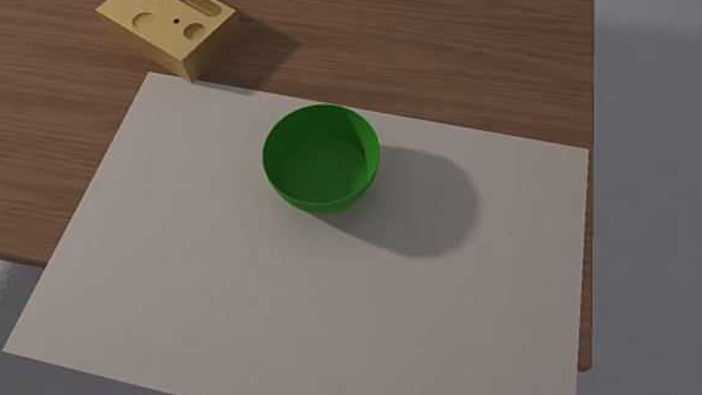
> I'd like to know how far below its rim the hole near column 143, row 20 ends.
around 3 millimeters
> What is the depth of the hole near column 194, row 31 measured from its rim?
around 7 millimeters
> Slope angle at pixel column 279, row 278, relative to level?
around 0°
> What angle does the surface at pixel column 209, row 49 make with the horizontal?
around 90°
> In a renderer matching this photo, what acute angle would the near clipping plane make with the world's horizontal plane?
around 27°
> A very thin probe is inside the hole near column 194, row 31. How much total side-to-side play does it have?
around 30 millimeters
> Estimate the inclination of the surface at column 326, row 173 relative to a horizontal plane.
around 0°
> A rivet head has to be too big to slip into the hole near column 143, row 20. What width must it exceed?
around 31 millimeters
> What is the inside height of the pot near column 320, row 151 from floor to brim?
around 54 millimeters
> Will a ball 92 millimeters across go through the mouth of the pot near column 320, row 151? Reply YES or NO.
YES
